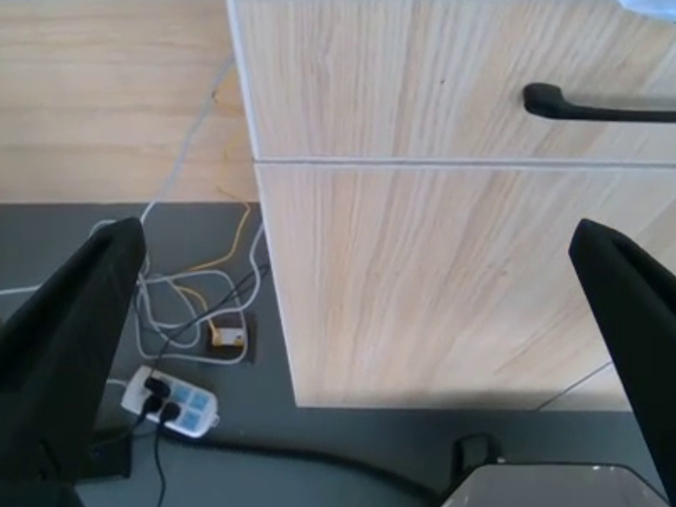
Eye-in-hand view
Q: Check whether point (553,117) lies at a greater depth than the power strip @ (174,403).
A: No
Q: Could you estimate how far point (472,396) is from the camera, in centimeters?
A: 93.6 cm
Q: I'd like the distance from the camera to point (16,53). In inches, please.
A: 32.9 in
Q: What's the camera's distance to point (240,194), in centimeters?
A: 115.4 cm
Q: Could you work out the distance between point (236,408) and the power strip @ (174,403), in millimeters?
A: 112 mm
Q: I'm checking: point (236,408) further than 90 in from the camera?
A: No
